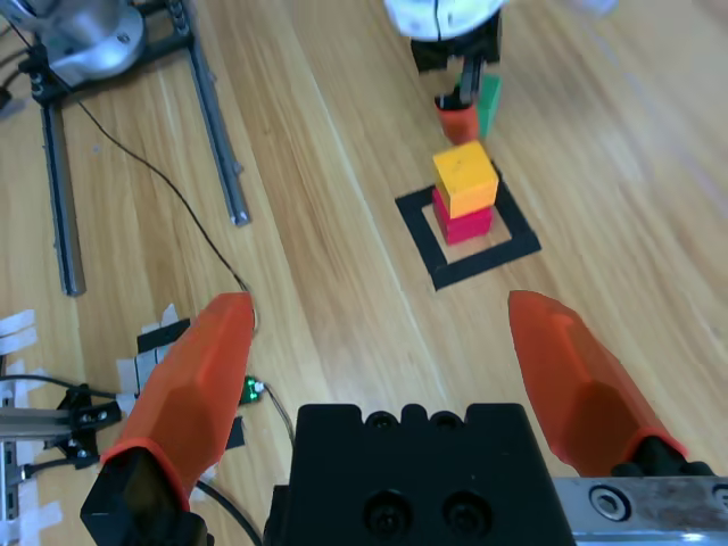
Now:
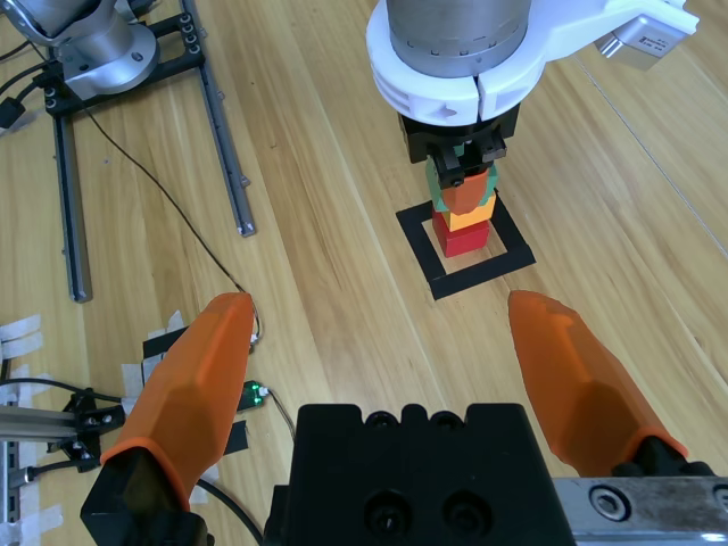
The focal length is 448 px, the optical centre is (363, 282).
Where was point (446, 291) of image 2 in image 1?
[448, 281]
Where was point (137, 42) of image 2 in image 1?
[122, 22]
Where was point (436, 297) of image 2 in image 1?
[437, 287]
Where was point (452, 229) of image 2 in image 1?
[452, 215]
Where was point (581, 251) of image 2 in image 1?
[591, 238]
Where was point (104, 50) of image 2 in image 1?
[88, 32]
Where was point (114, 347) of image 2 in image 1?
[108, 342]
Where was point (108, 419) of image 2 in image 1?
[104, 415]
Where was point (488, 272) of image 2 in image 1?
[492, 260]
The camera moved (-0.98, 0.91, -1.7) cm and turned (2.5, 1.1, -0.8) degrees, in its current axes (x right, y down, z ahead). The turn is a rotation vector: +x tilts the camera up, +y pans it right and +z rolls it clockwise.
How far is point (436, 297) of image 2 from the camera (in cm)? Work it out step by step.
Same point in image 1: (437, 287)
Lens distortion: small
Without the rotation = (437, 287) rotated by (-2.5, -1.1, 0.8) degrees = (428, 308)
Parallax in y = 308 − 297 = 11 px
Pixels from centre = 308 − 282 = 26 px
Depth = (focal length × move down − pixels from centre × move ahead) / parallax = (448 × 0.91 − 26 × (-1.7)) / 11 = (407.68 − (-44.2)) / 11 = 451.88 / 11 = 41.1 cm
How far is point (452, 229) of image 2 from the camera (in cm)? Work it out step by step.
Same point in image 1: (452, 215)
Lens distortion: small
Without the rotation = (452, 215) rotated by (-2.5, -1.1, 0.8) degrees = (443, 236)
Parallax in x = 443 − 452 = -9 px, too small to triangulate
Estimated depth ≈ 38.4 cm
